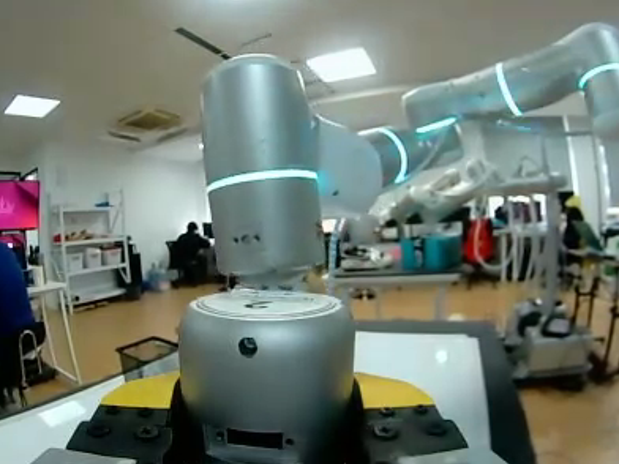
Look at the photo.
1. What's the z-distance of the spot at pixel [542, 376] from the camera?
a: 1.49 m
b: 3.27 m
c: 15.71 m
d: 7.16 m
a
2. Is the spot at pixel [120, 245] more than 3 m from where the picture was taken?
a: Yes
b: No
a
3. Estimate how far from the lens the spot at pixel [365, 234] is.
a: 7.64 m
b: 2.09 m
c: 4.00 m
c
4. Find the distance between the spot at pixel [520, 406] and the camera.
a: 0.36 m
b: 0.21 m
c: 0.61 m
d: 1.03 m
a
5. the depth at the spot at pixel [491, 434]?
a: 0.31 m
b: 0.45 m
a
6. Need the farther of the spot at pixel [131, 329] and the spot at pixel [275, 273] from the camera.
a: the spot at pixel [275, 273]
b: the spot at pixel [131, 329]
b
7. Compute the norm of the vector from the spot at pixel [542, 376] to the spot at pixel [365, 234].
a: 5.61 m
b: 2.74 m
b
